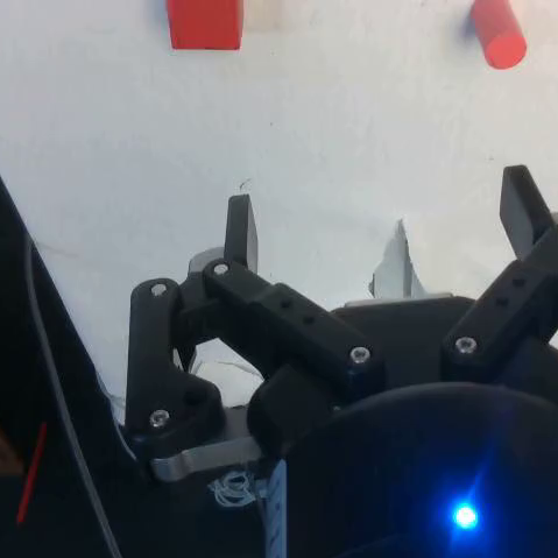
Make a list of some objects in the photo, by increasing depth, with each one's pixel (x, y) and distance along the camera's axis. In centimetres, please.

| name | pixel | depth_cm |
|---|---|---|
| red cylinder | [502, 40] | 49.2 |
| red block | [209, 25] | 49.7 |

